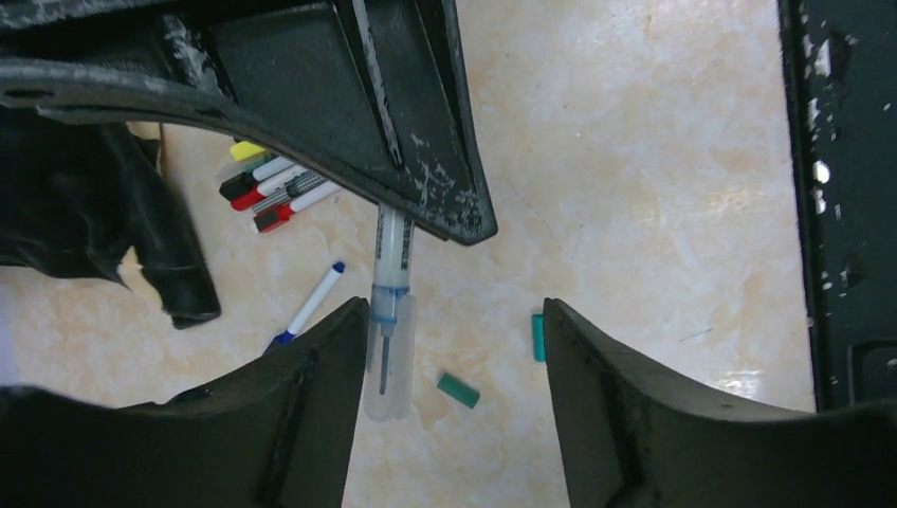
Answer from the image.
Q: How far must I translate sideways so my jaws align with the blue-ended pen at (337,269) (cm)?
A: left: 8.8 centimeters
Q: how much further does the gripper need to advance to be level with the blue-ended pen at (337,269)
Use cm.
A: 12.9 centimeters
